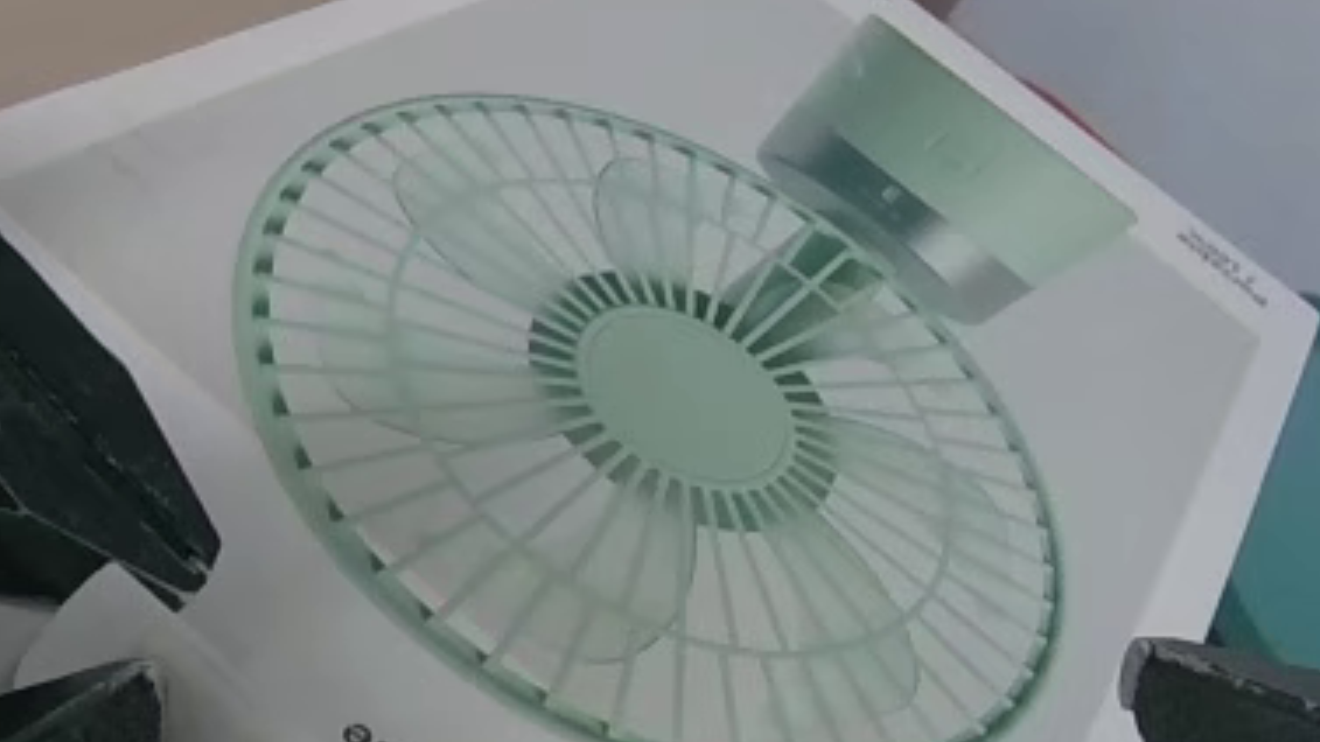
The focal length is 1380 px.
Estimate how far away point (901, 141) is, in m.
0.201
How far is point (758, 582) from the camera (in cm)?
13.7
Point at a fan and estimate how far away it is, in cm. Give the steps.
Location: (638, 439)
Edge pixels: (264, 196), (1023, 692)
Size in pixels = sqrt((1023 - 264)^2 + (692 - 196)^2) = 907 px
Real size: about 9.4 cm
Distance = focal length * real size / size in pixels = 1380 * 9.4 / 907 = 14.3 cm
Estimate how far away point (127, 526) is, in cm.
10.1
